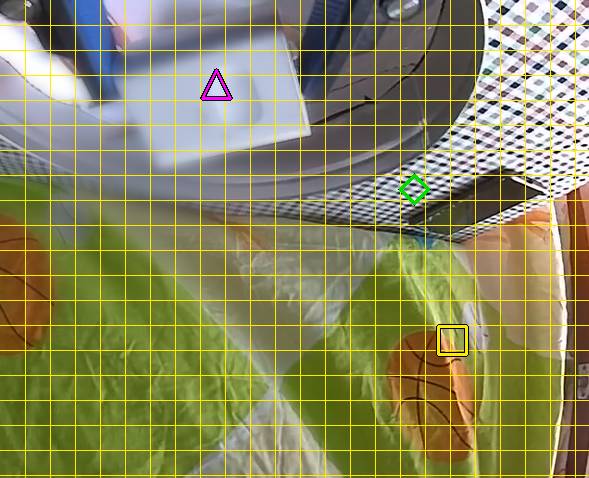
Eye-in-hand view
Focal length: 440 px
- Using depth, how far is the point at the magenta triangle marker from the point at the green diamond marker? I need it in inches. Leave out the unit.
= 13.9
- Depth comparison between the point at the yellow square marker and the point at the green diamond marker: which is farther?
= point at the yellow square marker
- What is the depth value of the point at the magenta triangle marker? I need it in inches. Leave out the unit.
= 4.1
